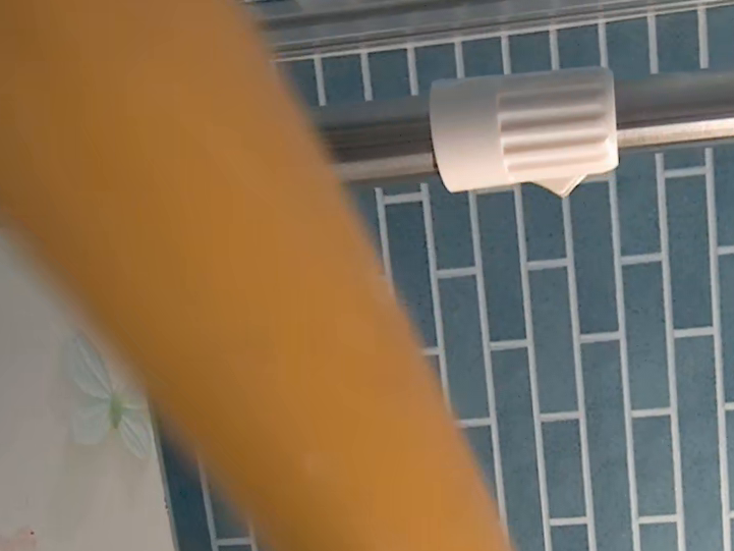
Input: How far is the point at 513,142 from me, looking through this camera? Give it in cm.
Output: approx. 19.5 centimeters
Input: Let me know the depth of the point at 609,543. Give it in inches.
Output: approx. 21.7 inches
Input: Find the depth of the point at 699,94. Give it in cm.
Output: approx. 18.1 centimeters
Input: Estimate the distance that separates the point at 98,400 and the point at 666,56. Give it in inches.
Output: approx. 20.4 inches
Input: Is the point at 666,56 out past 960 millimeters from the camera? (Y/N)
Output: N
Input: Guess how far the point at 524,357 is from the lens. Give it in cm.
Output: approx. 58.4 centimeters
